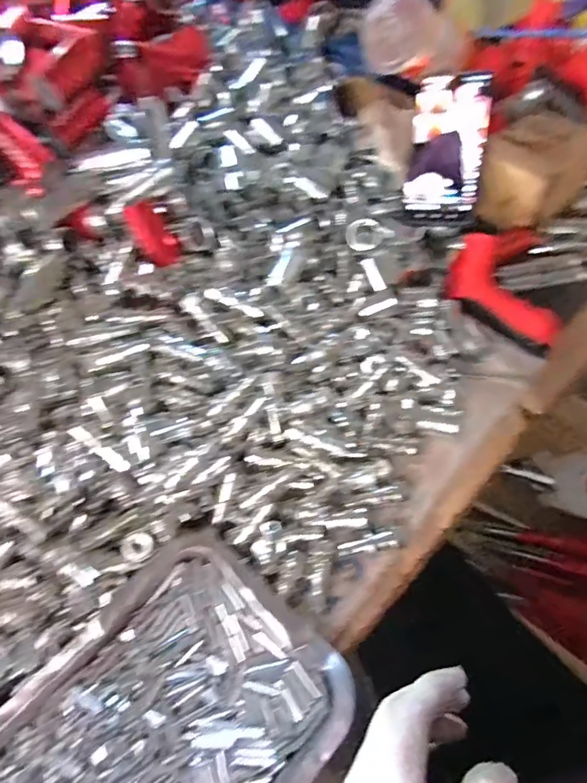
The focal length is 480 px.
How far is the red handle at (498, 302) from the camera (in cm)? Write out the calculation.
Opposite edges: (529, 231), (530, 350)
Real size ≈ 11.7 cm
Size in the image = √((530 - 529)² + (350 - 231)²) = 119 px
Distance from the camera = focal length × real size / size in the image = 480 × 11.7 / 119 = 47.2 cm
